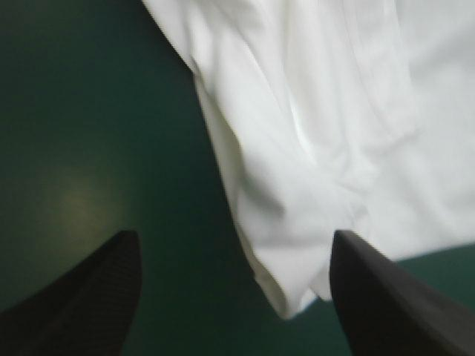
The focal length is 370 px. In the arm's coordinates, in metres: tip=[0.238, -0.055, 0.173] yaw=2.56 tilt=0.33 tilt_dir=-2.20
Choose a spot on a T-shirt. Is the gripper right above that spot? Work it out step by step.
T-shirt: at (337, 103)
Going straight down, the gripper lands at: (234, 210)
Gap right in the image ~ 0.059 m
Gap up in the image ~ 0.058 m
Image right, in the arm's axes = (cos(yaw), sin(yaw)) = (cos(2.56), sin(2.56)) = (-0.836, 0.549)
Image up, in the arm's axes = (-sin(yaw), cos(yaw)) = (-0.549, -0.836)
Move = gap right * image right + gap up * image up = 0.059 * (-0.836, 0.549) + 0.058 * (-0.549, -0.836) = (-0.081, -0.016) m
Goal = tip + move = (0.238, -0.055) + (-0.081, -0.016) = (0.157, -0.071) m
Distance to move = sqrt((-0.081)**2 + (-0.016)**2) = 0.083 m
Lined up (within 0.02 m)? 0.083 >= 0.02, so no
